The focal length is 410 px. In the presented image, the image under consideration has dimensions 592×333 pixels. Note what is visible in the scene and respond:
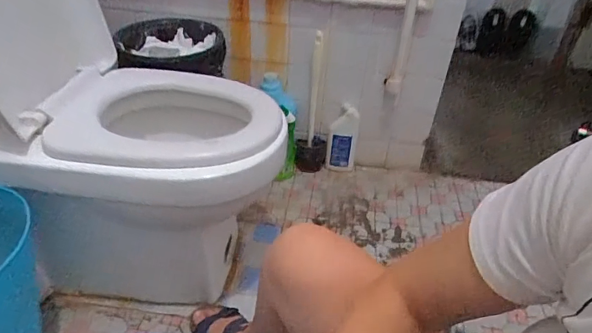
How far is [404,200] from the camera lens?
122.9cm

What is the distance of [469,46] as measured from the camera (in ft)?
7.647

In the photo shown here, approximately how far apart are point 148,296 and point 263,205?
406 millimetres

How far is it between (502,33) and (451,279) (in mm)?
2315

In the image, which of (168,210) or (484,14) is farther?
(484,14)

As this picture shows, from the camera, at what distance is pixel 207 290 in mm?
942

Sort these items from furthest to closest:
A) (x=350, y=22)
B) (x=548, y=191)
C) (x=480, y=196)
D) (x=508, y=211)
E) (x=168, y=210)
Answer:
(x=480, y=196), (x=350, y=22), (x=168, y=210), (x=508, y=211), (x=548, y=191)

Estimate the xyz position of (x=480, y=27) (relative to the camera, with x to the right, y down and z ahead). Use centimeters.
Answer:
(103.8, -78.2, 232.0)

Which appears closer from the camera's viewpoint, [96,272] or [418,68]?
[96,272]

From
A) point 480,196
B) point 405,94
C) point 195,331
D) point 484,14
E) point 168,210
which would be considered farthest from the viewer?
point 484,14

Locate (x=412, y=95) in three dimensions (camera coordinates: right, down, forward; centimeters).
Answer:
(34.6, -21.1, 122.3)

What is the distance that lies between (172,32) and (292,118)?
41.1 cm

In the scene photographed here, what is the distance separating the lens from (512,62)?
2326 millimetres

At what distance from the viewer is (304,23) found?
1140mm

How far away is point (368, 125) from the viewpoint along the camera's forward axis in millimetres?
1272

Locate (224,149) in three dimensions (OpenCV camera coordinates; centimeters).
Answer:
(-11.7, -2.7, 67.4)

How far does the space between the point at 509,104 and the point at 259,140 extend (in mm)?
2149

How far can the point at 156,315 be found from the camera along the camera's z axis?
0.899 m

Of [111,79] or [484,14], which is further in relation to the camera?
[484,14]

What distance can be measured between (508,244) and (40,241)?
0.833 meters

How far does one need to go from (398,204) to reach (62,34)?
0.949m

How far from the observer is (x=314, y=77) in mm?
1234

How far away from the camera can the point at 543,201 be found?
0.266 metres
